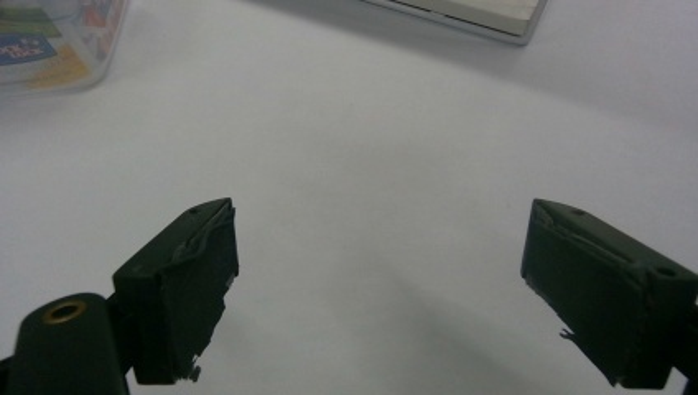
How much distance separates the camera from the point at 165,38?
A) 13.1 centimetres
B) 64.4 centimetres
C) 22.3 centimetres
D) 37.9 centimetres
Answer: C
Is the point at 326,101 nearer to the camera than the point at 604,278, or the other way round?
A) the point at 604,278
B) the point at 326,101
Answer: A
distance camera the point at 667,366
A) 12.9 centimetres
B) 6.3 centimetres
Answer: B
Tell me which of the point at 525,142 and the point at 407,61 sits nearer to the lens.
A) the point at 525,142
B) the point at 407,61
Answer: A
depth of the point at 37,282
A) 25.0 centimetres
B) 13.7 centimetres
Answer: B
